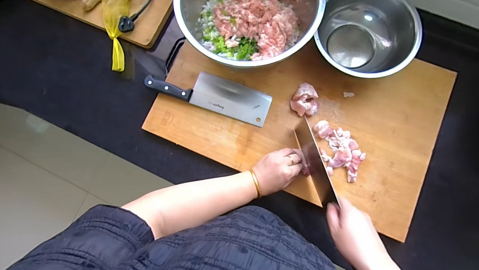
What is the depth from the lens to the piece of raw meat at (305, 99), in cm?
44.9
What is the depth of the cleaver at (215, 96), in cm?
45.8
